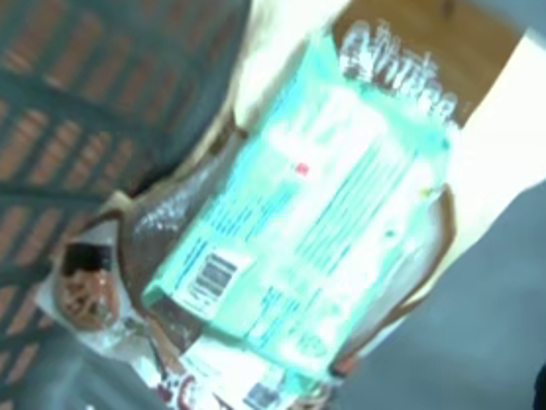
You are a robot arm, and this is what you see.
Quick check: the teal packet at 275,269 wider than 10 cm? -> no
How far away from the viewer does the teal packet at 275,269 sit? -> approx. 24.8 cm
